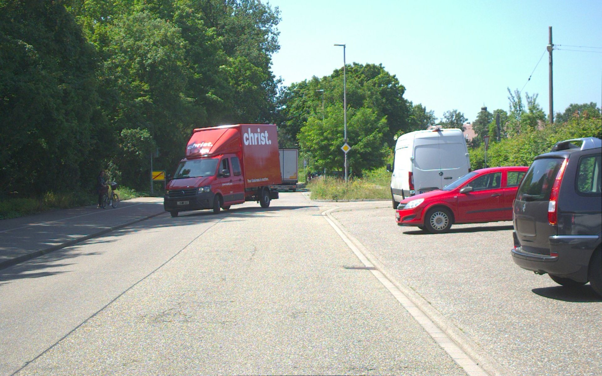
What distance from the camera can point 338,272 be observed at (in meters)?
16.6

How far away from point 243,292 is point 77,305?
7.07ft

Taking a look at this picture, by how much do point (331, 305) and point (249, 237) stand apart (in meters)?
12.2

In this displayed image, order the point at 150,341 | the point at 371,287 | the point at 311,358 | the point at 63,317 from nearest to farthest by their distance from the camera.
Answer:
1. the point at 311,358
2. the point at 150,341
3. the point at 63,317
4. the point at 371,287

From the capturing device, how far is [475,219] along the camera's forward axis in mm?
24795

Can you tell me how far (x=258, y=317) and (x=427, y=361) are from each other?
3009 millimetres

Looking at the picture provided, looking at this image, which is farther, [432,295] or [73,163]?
[73,163]

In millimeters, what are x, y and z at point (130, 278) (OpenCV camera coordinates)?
(-2456, 1376, 15712)

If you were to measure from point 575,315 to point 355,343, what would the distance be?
275cm

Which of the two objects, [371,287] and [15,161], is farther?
[15,161]

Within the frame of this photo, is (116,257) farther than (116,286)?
Yes

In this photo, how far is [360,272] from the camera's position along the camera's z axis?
16.5 meters

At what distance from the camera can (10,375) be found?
323 inches

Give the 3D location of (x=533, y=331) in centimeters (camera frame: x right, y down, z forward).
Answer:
(220, 137, 1009)

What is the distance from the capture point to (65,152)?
4401 centimetres

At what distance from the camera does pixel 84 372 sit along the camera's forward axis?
8.23m

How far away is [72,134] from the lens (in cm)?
4123

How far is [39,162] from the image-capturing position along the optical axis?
4373 centimetres

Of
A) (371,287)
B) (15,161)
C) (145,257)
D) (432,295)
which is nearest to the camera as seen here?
(432,295)

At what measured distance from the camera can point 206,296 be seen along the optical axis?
522 inches

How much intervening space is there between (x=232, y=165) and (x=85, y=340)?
1239 inches

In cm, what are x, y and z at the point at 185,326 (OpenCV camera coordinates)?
(-114, 141, 1075)

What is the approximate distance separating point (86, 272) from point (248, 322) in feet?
22.3
